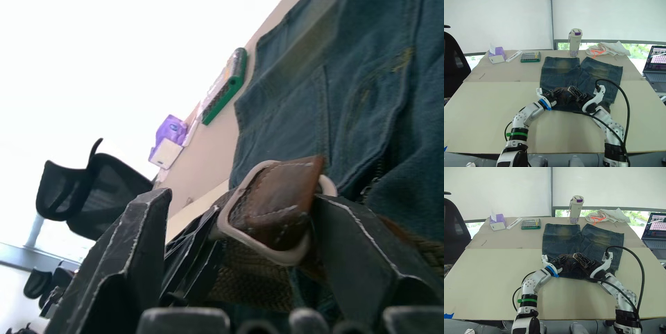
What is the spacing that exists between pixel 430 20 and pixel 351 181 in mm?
117

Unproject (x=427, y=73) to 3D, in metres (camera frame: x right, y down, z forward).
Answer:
(0.120, -0.054, 0.157)

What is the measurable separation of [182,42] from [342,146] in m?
0.751

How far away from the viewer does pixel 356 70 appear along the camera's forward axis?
8.58 inches

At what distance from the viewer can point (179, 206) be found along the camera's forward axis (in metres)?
0.505

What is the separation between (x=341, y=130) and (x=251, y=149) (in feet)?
0.489

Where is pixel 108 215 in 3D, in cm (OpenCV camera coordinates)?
(-47.3, 20.7, 113.1)

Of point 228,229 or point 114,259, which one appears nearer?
point 114,259

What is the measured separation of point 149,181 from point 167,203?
88.4 cm

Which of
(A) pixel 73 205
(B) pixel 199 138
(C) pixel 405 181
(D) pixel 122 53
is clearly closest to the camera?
(C) pixel 405 181

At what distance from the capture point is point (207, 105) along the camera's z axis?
1.931 feet

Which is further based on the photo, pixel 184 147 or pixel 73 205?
pixel 73 205

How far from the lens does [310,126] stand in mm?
252

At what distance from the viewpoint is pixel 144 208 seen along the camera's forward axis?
0.076m

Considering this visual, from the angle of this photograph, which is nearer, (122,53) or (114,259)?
(114,259)

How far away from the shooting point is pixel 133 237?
66mm

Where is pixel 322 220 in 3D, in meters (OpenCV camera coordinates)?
(0.034, 0.018, 0.091)

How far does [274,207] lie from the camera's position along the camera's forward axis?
99 millimetres

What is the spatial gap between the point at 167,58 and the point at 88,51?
28.4 centimetres

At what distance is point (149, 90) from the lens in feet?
3.300

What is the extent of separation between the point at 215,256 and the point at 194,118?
63.2cm

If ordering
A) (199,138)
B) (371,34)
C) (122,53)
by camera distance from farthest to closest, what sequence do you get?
(122,53) > (199,138) > (371,34)

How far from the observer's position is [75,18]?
832 millimetres
